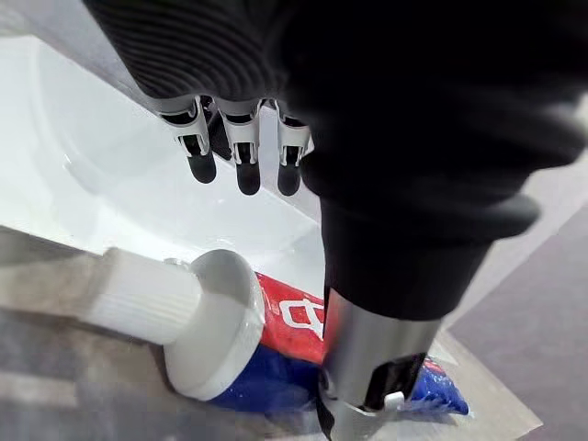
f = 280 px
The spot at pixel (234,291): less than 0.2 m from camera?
yes
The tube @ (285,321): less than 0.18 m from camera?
yes
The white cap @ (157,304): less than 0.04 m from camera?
no
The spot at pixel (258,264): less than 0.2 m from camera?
no
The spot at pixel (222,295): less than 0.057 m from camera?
no
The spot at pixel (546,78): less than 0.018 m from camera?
no
